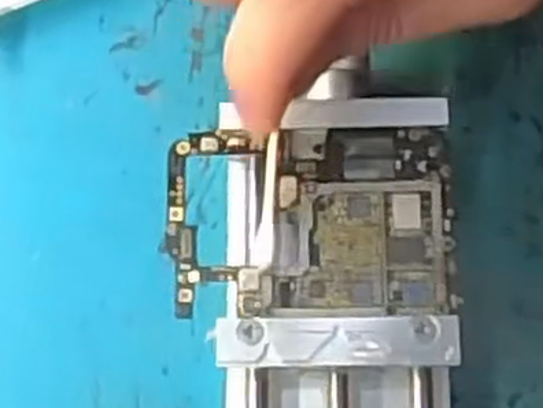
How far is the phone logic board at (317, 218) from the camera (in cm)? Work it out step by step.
Opposite edges: (165, 225), (452, 218)
True size ≈ 6.9 cm
Apparent size = √((452 - 165)² + (225 - 218)²) = 287 px
Focal length ≈ 1010 px
Depth = focal length · true size / apparent size = 1010 · 6.9 / 287 = 24.3 cm
